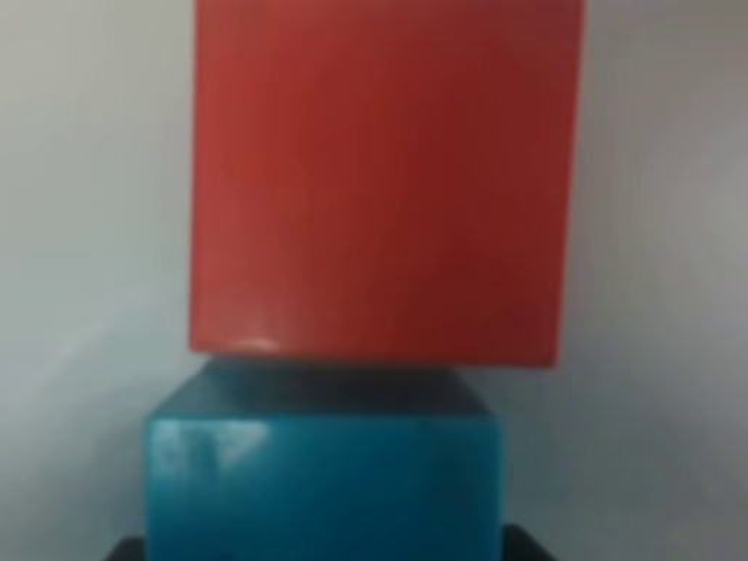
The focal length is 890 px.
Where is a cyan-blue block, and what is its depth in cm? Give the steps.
Location: (323, 542)
Opposite edges: (147, 530), (502, 530)
Apparent span = 502 - 147 = 355 px
True span ≈ 4.1 cm
Depth = focal length × true span / apparent span = 890 × 4.1 / 355 = 10.3 cm
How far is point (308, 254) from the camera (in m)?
0.094
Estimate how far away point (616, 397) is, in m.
0.136
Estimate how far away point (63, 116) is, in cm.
13.6
